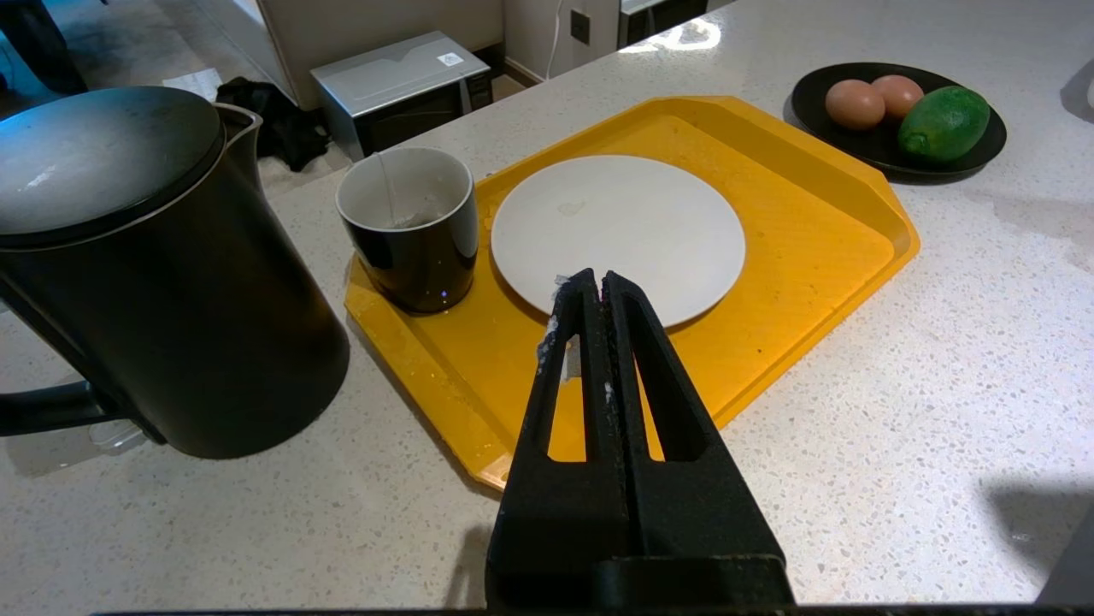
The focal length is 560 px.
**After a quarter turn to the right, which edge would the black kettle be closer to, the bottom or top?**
top

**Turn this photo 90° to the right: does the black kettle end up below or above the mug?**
above

